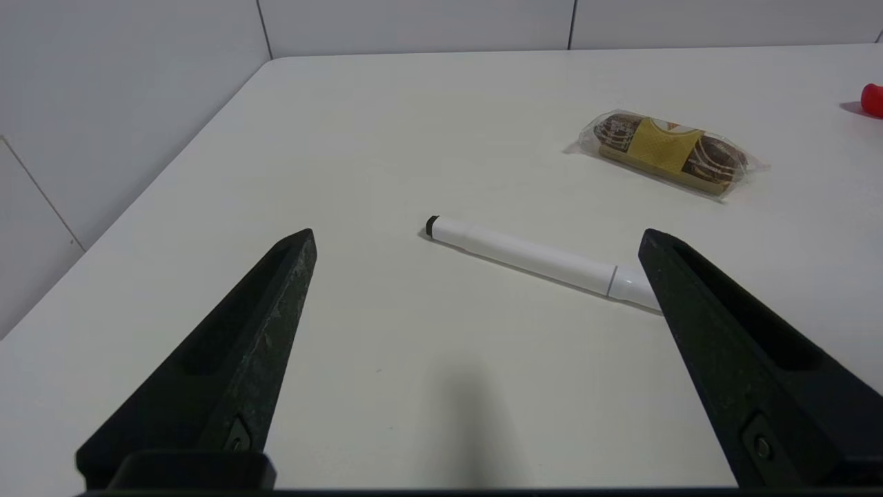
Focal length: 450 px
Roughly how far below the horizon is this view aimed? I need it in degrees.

40

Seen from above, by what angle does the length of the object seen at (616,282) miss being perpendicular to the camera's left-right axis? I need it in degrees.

63

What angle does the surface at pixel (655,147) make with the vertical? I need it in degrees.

21

